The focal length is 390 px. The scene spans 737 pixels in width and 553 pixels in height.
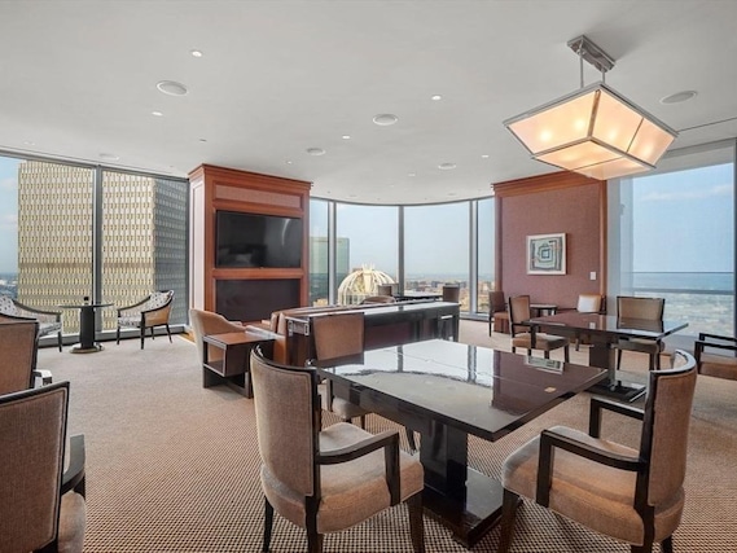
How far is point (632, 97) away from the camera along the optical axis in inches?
149

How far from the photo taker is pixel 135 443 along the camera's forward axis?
9.39 ft

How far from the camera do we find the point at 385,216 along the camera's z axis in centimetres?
1025

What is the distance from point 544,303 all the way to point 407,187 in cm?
349

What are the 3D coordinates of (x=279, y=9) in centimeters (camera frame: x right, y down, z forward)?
(-58, -173, 254)

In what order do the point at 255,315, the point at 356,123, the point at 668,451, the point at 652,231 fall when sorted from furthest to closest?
the point at 255,315
the point at 652,231
the point at 356,123
the point at 668,451

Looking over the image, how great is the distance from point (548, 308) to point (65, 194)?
8028 mm

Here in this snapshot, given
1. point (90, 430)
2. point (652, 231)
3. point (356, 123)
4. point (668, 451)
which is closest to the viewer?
point (668, 451)

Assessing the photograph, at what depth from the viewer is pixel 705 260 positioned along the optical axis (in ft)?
17.4

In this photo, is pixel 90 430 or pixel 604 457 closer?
pixel 604 457

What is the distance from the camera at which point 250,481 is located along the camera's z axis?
2.35 meters

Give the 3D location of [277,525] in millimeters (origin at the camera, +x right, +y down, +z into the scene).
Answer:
(-453, 1242, 1956)

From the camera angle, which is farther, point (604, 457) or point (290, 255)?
point (290, 255)

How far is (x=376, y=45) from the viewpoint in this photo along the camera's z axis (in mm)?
2936

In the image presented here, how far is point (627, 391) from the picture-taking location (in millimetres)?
3832

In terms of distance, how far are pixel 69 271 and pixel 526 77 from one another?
6.96m

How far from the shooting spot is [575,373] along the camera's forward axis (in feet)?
6.84

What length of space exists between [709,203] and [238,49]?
20.1 feet

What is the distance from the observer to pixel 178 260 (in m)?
7.28

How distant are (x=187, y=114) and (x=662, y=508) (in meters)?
4.92

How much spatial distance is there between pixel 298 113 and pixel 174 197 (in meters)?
4.15

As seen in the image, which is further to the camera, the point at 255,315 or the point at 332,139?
the point at 255,315

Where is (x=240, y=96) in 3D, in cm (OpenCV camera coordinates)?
(-125, -176, 382)
